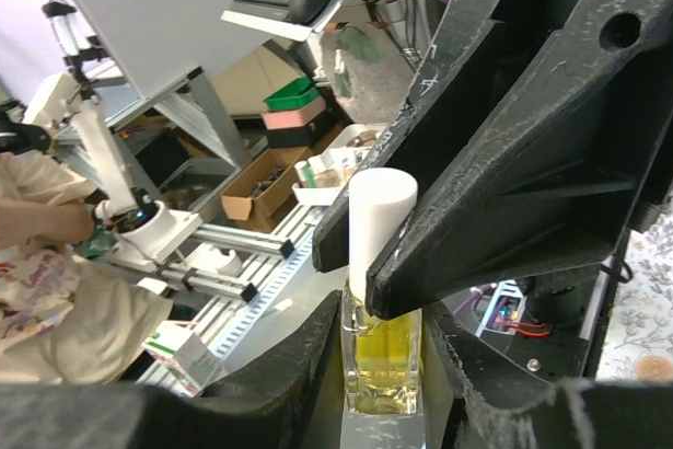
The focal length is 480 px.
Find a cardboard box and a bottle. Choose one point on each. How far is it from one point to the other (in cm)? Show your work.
Cardboard box: at (174, 344), depth ≈ 59.6 cm
Bottle: at (380, 341), depth ≈ 12.0 cm
Offset in the image plane ≈ 28.8 cm
Depth offset = 59.6 - 12.0 = 47.6 cm
Straight-line distance = sqrt(offset in the image plane^2 + depth offset^2) = sqrt(28.8^2 + 47.6^2) = 55.6 cm
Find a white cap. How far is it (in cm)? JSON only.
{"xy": [383, 187], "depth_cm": 10.8}
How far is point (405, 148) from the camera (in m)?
0.121
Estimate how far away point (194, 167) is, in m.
2.723
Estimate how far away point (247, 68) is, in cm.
254.7
